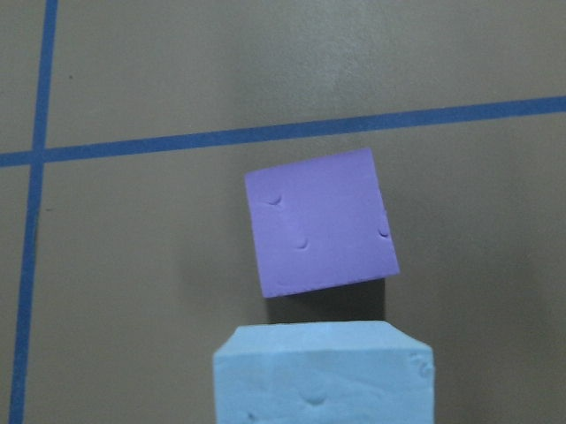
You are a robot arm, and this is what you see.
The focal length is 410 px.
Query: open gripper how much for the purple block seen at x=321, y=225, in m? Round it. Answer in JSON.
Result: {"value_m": 0.06}
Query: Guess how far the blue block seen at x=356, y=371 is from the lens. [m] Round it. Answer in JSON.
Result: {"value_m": 0.12}
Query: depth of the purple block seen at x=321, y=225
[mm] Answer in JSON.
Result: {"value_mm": 194}
